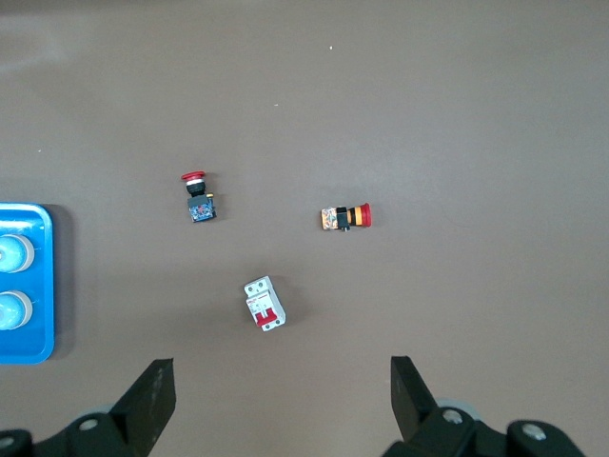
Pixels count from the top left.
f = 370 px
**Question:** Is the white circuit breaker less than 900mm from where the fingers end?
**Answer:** yes

